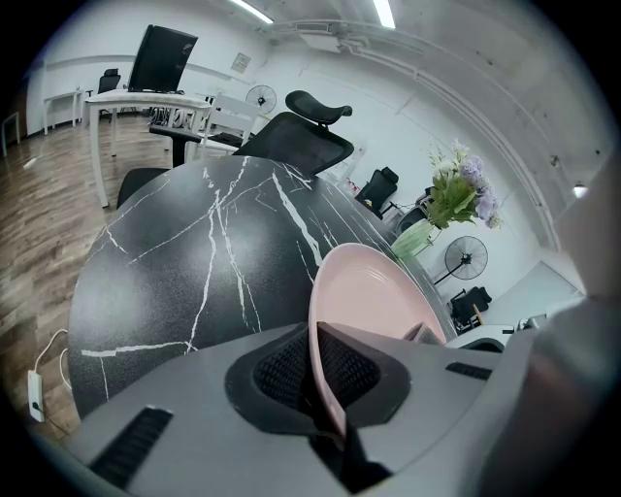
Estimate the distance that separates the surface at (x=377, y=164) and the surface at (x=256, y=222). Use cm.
About 294.1 centimeters
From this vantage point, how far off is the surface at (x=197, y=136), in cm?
About 49.3 centimeters
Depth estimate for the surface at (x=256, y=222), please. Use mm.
About 166 millimeters
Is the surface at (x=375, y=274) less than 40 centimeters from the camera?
Yes
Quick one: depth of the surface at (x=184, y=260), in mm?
About 93 millimeters
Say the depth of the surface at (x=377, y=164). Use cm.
About 230.6 centimeters
